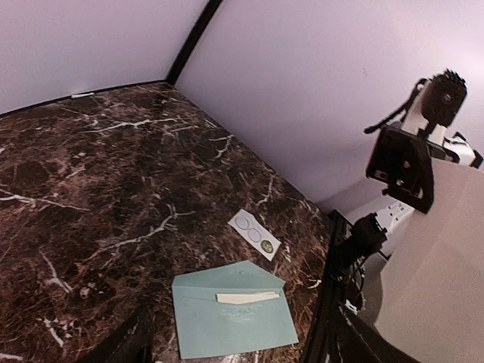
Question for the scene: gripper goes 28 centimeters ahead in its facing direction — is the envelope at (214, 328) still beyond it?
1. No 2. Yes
1
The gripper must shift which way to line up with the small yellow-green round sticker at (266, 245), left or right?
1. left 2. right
2
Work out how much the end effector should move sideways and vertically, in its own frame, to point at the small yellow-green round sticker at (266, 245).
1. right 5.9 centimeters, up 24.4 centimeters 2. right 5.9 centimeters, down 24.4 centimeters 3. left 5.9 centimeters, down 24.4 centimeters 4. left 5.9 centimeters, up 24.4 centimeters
2
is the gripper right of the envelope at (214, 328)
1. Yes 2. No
1
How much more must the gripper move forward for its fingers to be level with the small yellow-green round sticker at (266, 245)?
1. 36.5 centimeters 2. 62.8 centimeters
1
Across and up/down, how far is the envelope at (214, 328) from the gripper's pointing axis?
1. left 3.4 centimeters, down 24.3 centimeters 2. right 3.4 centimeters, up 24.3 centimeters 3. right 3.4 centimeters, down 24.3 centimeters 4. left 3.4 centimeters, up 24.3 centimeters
1
